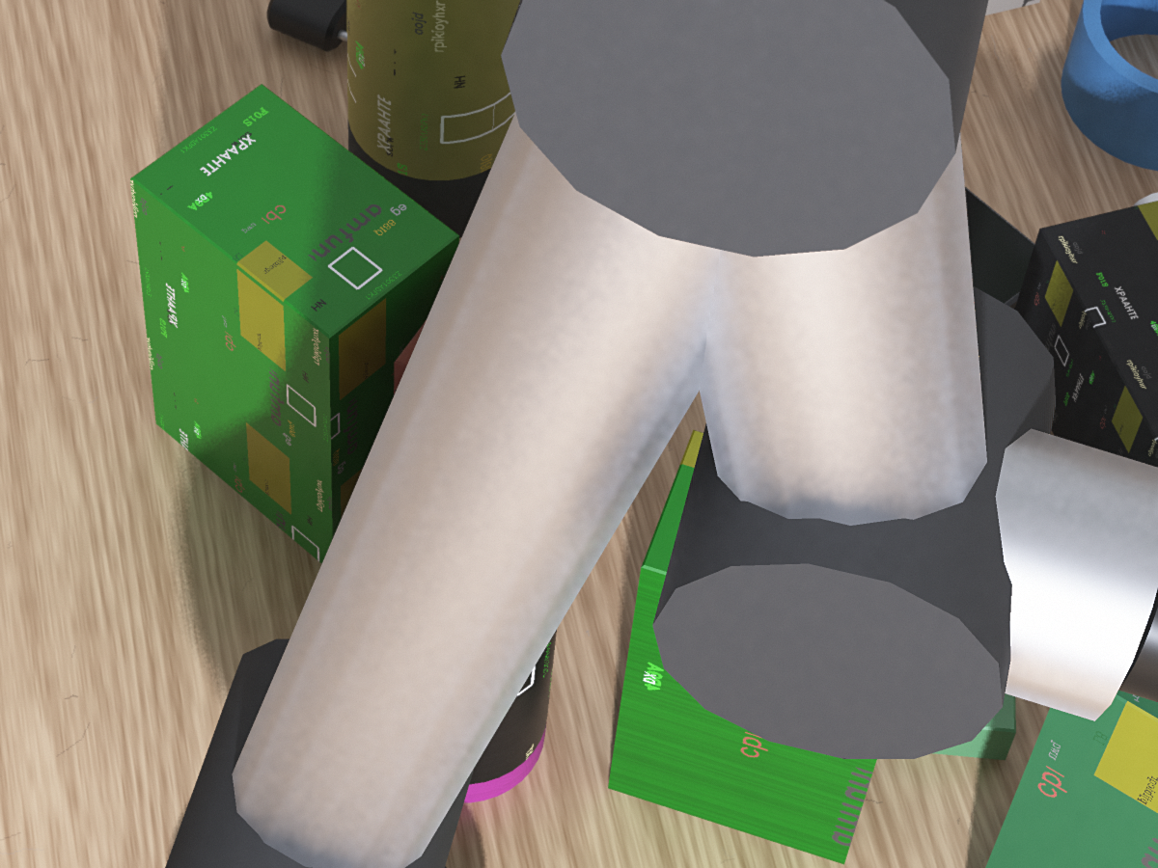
Prompt: Estimate how far from the lens the box at (280,306) is. Tell me briefly.
Response: The depth is 100.0 centimeters.

Prompt: Is the gap between the camera and the plug at (311,21) smaller than 210 centimeters?
Response: yes

Prompt: Of the surface at (432,481) and the surface at (49,144), which is a longer way from the camera? Tell me briefly.
Response: The surface at (49,144), I'd say.

Prompt: Depth-wise, which is further back, the surface at (707,793) or the surface at (968,376)? Tell me briefly.
Response: The surface at (707,793), it's more distant.

Prompt: Say which is more distant from the camera: the surface at (340,52) or the surface at (1147,366). Tell me briefly.
Response: The more distant is the surface at (340,52).

Prompt: please estimate depth for the surface at (326,543)
Tell me briefly.
Response: 110.1 centimeters or so.

Prompt: How far apart, point to point, are the plug at (311,21) and the surface at (1147,366)? Tell me briefly.
Response: They're about 40.7 centimeters apart.

Prompt: How far is the box at (280,306) from the surface at (707,793)? Tell me briefly.
Response: Roughly 24.0 centimeters.

